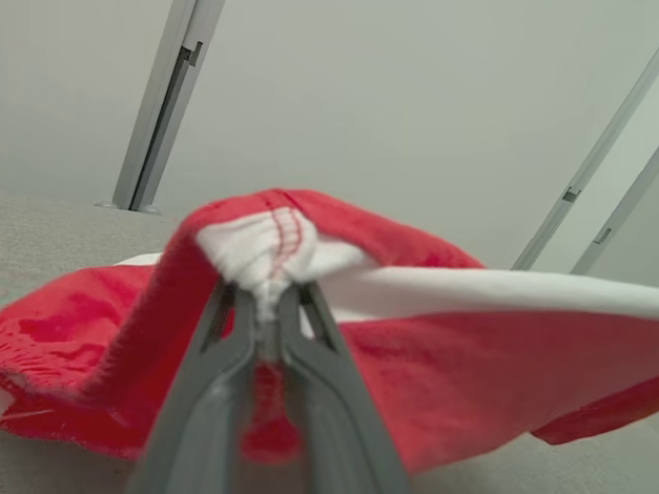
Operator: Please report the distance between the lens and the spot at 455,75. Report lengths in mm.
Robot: 919 millimeters.
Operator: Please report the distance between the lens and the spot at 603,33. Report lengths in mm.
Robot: 1055 millimeters.
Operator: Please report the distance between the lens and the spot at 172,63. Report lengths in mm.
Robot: 652 millimeters.
